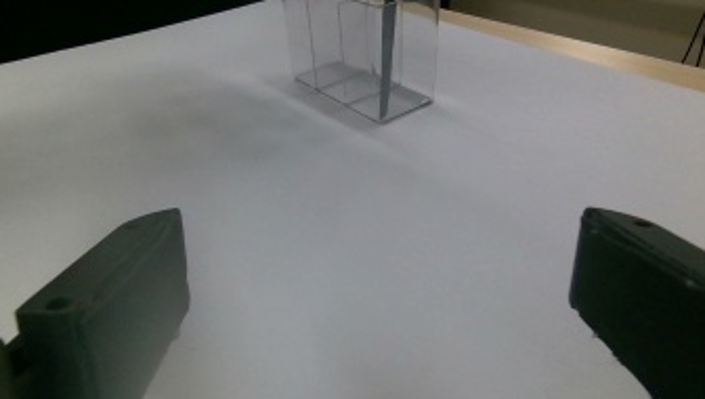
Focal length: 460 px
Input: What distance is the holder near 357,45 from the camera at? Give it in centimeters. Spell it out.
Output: Thirty-two centimetres.
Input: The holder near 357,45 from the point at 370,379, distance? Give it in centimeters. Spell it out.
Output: Twenty-two centimetres.
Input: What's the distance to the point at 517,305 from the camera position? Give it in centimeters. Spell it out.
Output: Twenty centimetres.
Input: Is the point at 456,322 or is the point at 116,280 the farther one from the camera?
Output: The point at 456,322.
